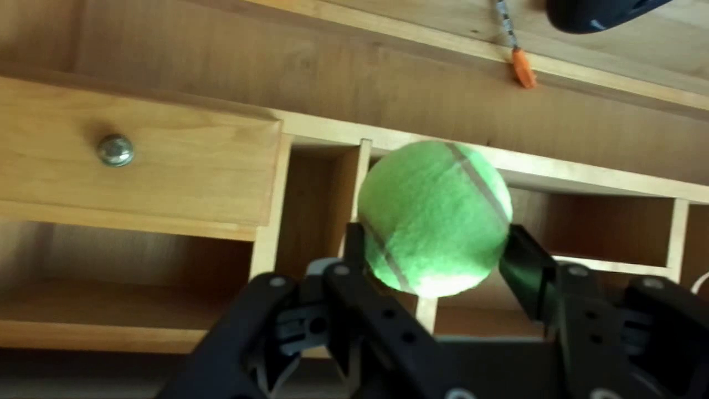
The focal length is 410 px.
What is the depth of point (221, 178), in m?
0.30
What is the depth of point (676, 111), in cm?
58.2
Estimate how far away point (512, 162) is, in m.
0.38
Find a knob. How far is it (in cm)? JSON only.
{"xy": [115, 150], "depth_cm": 26.7}
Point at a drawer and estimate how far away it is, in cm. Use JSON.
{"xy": [188, 160], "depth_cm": 29.7}
